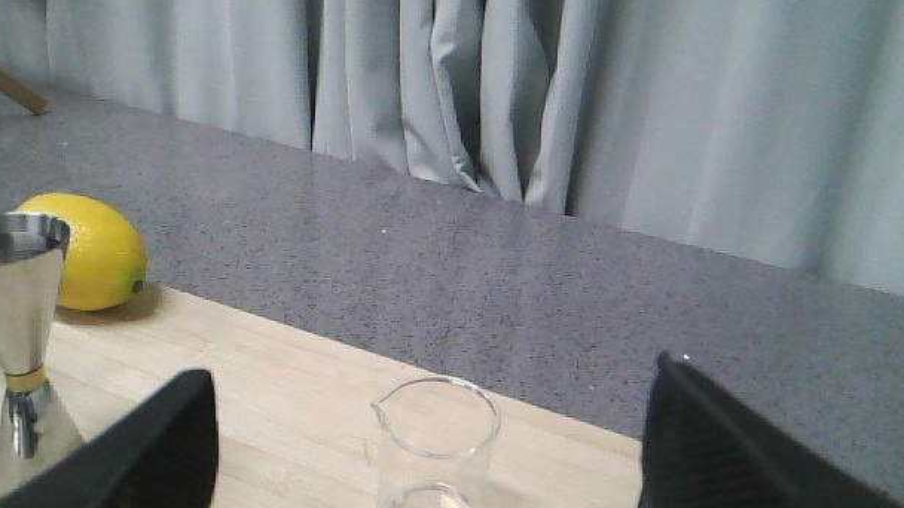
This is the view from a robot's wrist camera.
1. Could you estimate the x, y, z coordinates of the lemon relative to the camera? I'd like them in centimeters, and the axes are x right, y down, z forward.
(-18.8, 2.8, 40.8)
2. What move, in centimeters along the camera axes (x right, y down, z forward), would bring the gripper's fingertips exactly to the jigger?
(-17.1, -1.9, 17.4)
